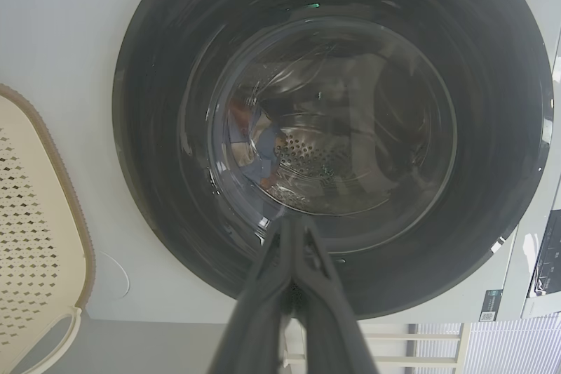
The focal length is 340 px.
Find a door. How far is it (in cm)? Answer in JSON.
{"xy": [484, 94], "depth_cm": 33.9}
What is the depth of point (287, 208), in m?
0.478
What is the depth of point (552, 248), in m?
0.437
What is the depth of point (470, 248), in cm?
39.6
